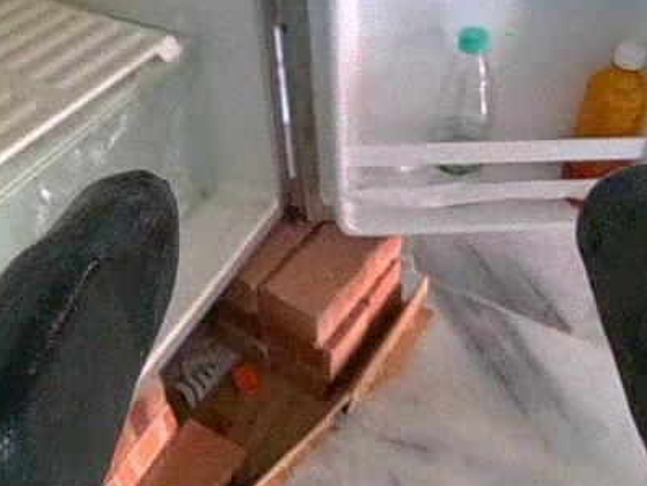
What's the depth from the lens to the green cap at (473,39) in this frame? 60.4 cm
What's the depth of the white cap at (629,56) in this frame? 60.0 cm
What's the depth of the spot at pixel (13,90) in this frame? 59.8 cm
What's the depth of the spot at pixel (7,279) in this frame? 7.5 cm
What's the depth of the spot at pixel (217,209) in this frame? 82.5 cm
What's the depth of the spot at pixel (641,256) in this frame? 8.9 cm
